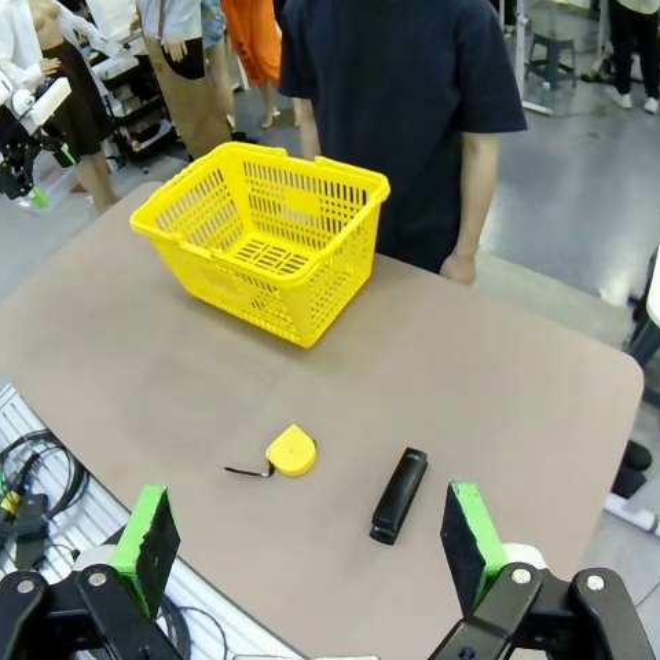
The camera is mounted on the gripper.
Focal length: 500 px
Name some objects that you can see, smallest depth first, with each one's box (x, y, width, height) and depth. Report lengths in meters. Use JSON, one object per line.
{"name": "yellow tape measure", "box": [226, 425, 92, 52], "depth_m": 0.637}
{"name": "yellow plastic basket", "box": [132, 143, 257, 205], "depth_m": 0.938}
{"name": "mannequin", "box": [138, 0, 93, 158], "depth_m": 1.738}
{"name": "mannequin", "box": [223, 0, 59, 129], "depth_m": 2.668}
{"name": "white table", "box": [499, 0, 63, 117], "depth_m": 2.929}
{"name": "gray plastic stool", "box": [527, 29, 49, 62], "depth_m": 3.018}

